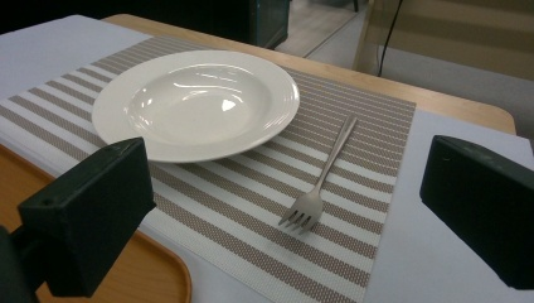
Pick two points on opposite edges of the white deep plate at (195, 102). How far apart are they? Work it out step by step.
True size ≈ 20.5 cm
Edge pixels: (93, 106), (297, 106)
Apparent size = 297 - 93 = 204 px
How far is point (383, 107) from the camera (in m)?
0.348
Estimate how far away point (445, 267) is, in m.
0.197
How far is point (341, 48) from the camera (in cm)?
220.4
